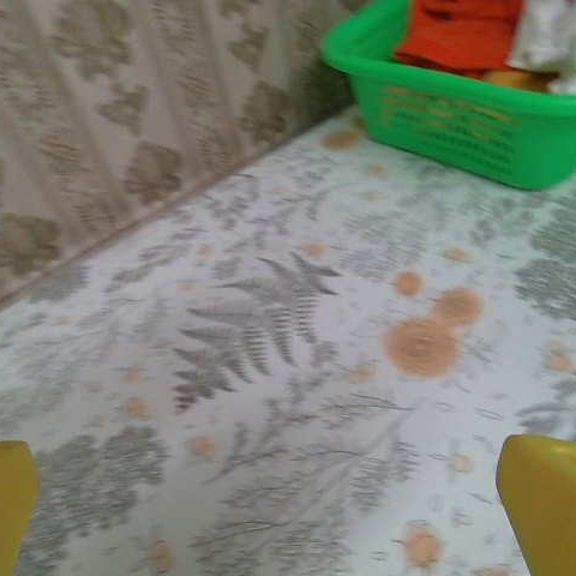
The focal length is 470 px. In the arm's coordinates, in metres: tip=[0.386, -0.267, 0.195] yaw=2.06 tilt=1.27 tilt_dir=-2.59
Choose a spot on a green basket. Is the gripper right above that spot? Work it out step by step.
Green basket: pixel (521, 138)
Spot straight below the gripper: below the picture
Gap right in the picture: about 0.170 m
Gap up in the picture: about 0.271 m
Picture right, in the arm's axes = (cos(yaw), sin(yaw)) = (cos(2.06), sin(2.06)) = (-0.470, 0.883)
Picture up, in the arm's axes = (-sin(yaw), cos(yaw)) = (-0.883, -0.470)
Move = gap right * picture right + gap up * picture up = 0.170 * (-0.470, 0.883) + 0.271 * (-0.883, -0.470) = (-0.319, 0.023) m
Goal = tip + move = (0.386, -0.267) + (-0.319, 0.023) = (0.067, -0.244) m
Distance to move = sqrt((-0.319)^2 + 0.023^2) = 0.320 m
Lined up (within 0.02 m)? 0.320 >= 0.02, so no
